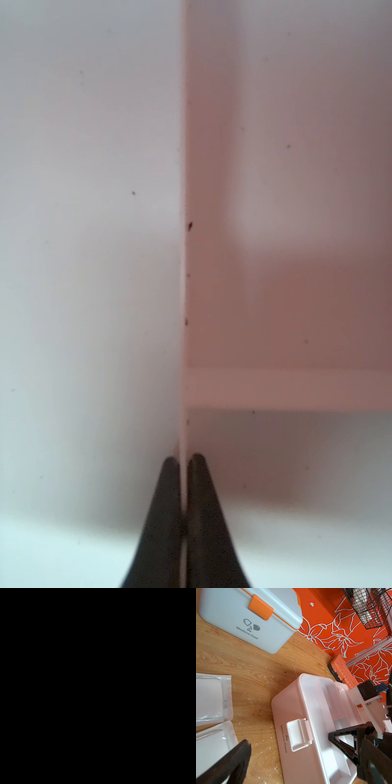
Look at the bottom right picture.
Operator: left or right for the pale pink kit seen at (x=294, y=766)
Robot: left
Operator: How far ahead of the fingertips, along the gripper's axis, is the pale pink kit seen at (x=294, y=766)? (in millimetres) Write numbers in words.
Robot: sixty-six millimetres
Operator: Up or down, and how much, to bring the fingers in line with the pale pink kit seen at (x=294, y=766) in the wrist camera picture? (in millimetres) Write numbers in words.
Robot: down: one hundred fifty-five millimetres
